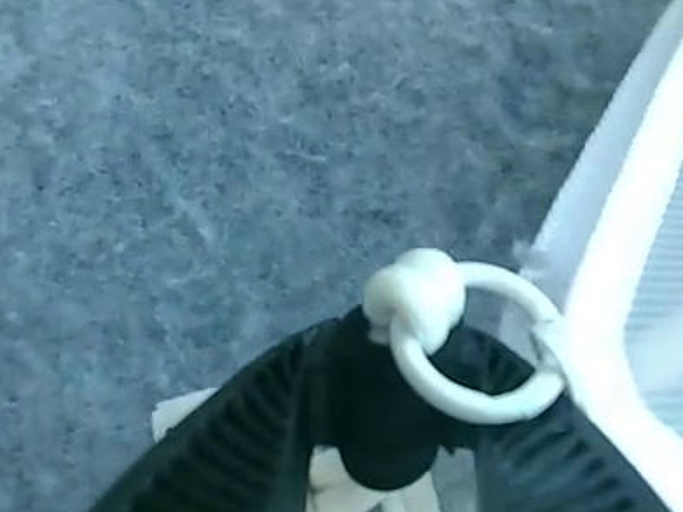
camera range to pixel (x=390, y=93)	204 millimetres
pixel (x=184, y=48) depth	197 millimetres
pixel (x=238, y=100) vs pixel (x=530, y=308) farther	pixel (x=238, y=100)
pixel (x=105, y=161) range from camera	187 millimetres
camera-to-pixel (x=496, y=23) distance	215 millimetres
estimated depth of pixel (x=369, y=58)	205 millimetres
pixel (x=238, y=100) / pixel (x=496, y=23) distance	76 millimetres
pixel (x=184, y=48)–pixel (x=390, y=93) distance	52 millimetres
